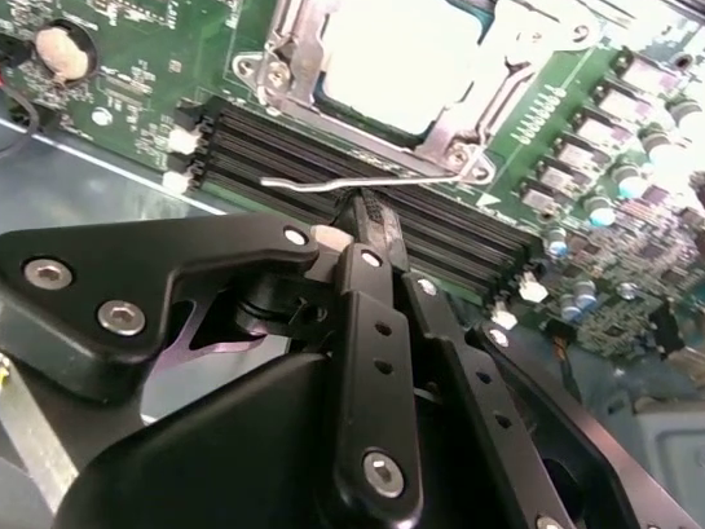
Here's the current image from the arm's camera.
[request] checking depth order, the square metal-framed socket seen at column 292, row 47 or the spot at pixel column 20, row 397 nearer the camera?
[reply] The spot at pixel column 20, row 397 is the nearer one.
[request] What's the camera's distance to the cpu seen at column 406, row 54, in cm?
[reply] About 16.2 cm.
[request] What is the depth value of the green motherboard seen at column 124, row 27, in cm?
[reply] It's roughly 18.0 cm from the lens.
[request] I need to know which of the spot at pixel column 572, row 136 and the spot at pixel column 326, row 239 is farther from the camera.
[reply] The spot at pixel column 572, row 136, by depth.
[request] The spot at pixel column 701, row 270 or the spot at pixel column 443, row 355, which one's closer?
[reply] The spot at pixel column 443, row 355, it seems.
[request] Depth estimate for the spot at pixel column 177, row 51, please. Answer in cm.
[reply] 18.2 cm.
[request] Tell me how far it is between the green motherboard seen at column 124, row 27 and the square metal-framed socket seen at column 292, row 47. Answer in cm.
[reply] I get 6.5 cm.
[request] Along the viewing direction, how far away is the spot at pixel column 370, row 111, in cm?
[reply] Roughly 17.7 cm from the viewpoint.
